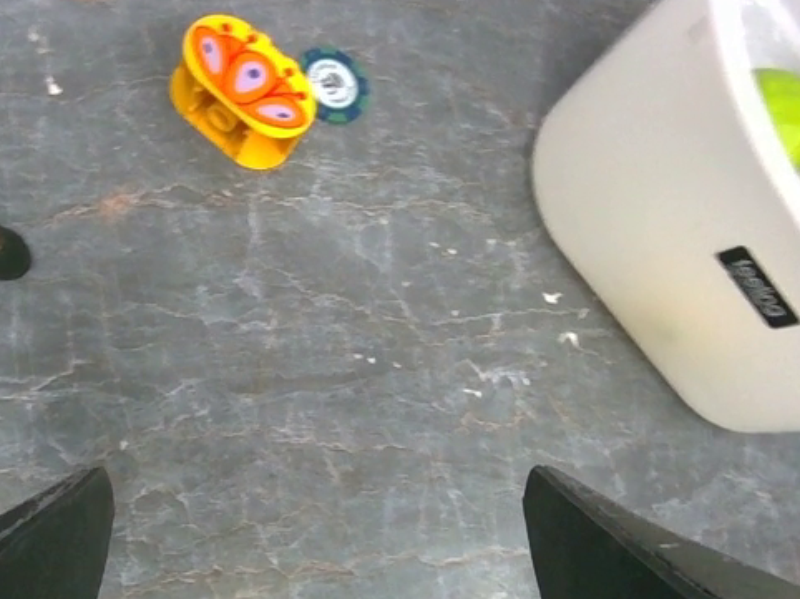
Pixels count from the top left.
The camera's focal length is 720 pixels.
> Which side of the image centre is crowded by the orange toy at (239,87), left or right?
Left
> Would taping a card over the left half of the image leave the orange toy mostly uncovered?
No
